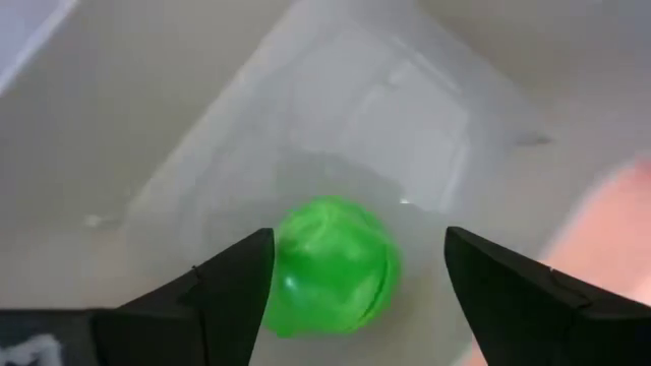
Tell me the sideways distance I'd have to cover to line up with the round green produce at (331, 266). Tell me briefly.

Estimate: 9 millimeters left.

How far from the camera would you say the round green produce at (331, 266) is? Answer in a sentence.

It's roughly 111 millimeters from the lens.

Up or down from the gripper's aim in the wrist cam: how far to the round green produce at (331, 266)? Answer in a sentence.

Offset is 9 millimeters down.

